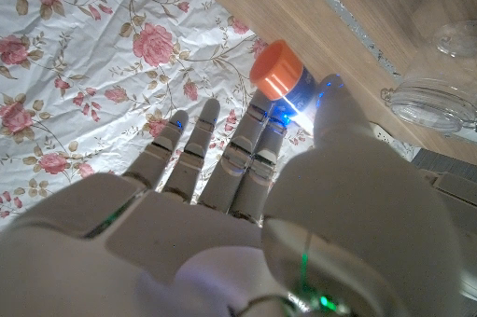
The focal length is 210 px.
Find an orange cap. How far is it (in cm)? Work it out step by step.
Position in the image: (277, 69)
Endpoints: (260, 54), (293, 87)
Apparent span = √((293 − 260)² + (87 − 54)²) = 47 px
True span ≈ 2.7 cm
Depth = focal length × true span ÷ apparent span = 210 × 2.7 ÷ 47 = 12.1 cm
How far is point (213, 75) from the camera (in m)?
0.52
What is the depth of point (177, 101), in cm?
50.9
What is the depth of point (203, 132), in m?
0.14
